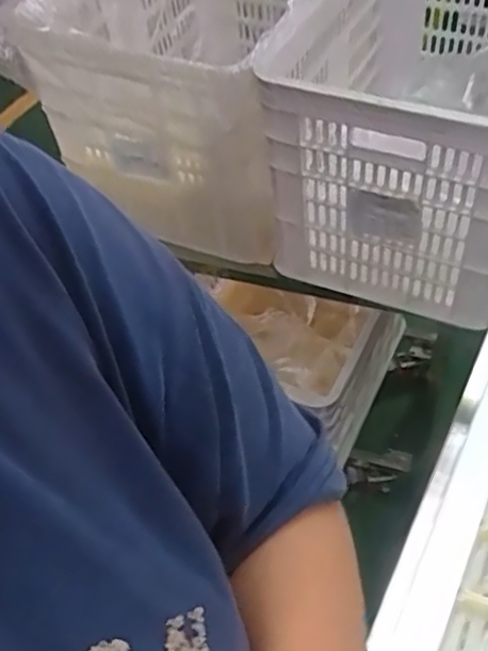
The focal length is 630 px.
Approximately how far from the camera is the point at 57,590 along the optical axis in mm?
194

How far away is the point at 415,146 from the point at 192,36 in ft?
2.222

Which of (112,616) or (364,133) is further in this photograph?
(364,133)

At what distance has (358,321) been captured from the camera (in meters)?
1.221

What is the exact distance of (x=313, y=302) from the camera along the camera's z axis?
49.70 inches

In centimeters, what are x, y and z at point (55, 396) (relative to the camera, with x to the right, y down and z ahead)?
(-5.9, 2.4, 20.7)

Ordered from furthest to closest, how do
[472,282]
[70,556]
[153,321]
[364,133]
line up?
1. [472,282]
2. [364,133]
3. [153,321]
4. [70,556]

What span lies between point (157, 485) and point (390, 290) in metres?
0.783

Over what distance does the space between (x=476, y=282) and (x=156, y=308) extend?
2.402ft

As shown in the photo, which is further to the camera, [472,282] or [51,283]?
[472,282]

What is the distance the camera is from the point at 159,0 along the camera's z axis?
1240 mm

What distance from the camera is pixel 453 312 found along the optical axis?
92.3 cm

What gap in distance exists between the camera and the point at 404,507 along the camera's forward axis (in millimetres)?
1363

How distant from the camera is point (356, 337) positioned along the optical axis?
3.995ft

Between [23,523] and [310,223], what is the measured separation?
80.4cm

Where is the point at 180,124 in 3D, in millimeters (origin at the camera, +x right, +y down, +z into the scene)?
(-81, -263, 916)

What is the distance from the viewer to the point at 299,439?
0.338 meters

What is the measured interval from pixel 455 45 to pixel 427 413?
0.799 metres

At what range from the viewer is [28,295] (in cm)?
20.3

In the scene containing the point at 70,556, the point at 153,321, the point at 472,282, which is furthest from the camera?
the point at 472,282

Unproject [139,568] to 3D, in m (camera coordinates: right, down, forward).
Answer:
(-0.037, 0.085, 0.216)

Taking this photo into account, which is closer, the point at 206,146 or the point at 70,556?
the point at 70,556
